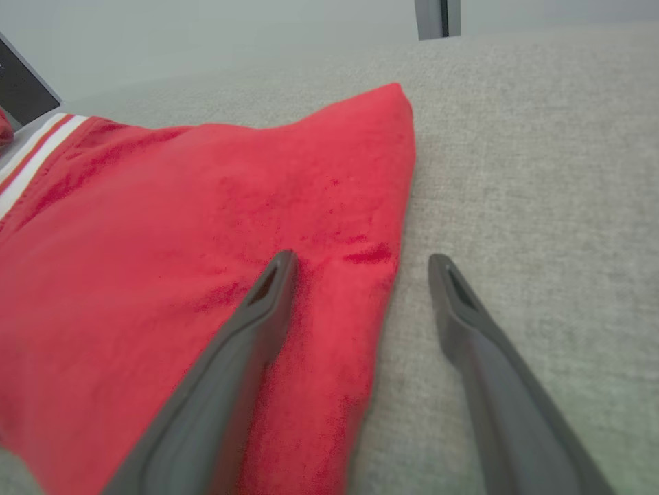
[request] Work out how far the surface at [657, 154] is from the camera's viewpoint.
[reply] 10.9 cm
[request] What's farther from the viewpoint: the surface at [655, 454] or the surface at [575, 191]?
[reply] The surface at [575, 191]
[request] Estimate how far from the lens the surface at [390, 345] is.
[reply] 9.6 cm
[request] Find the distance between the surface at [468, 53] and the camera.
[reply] 20.5 cm
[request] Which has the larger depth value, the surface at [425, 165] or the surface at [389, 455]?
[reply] The surface at [425, 165]
